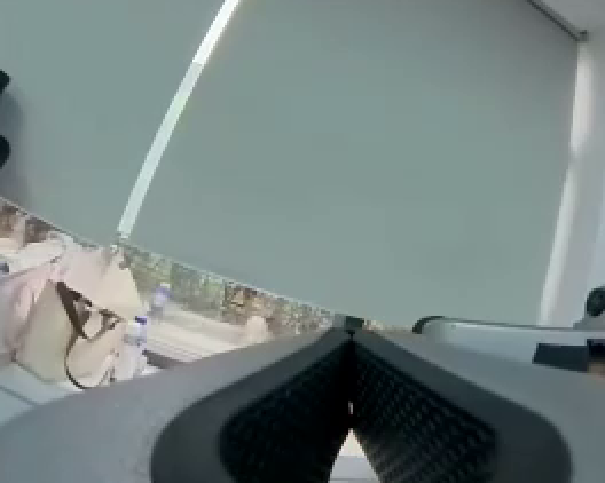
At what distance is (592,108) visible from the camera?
53.60 inches

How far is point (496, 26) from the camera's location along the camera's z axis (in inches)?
50.88

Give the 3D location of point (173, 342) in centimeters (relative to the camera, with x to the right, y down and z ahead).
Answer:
(-50.7, 40.6, 137.2)

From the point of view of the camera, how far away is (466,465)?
0.067 meters

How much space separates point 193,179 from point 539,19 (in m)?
1.922

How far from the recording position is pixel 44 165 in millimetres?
999

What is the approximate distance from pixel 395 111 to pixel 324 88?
0.293 meters

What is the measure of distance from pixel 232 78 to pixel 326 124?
0.366 m

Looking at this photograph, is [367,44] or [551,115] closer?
[367,44]

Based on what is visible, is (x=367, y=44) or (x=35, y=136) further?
(x=367, y=44)

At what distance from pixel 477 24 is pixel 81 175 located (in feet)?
5.722

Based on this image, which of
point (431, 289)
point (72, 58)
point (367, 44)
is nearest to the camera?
point (72, 58)

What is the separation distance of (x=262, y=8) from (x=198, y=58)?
30.9cm

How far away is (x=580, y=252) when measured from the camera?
133.5 centimetres

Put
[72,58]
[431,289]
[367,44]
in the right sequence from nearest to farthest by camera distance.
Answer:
[72,58] → [367,44] → [431,289]

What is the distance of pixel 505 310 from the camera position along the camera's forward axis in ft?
4.634

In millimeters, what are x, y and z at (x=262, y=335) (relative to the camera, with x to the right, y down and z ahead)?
(-190, 445, 1672)

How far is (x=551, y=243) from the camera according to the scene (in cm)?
145.3

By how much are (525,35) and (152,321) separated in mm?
2239

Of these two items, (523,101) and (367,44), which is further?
(523,101)

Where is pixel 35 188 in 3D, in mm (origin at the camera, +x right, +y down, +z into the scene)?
(-872, -129, 1000)

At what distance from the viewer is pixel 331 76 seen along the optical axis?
115.7 centimetres

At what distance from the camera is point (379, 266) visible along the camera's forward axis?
4.139 ft
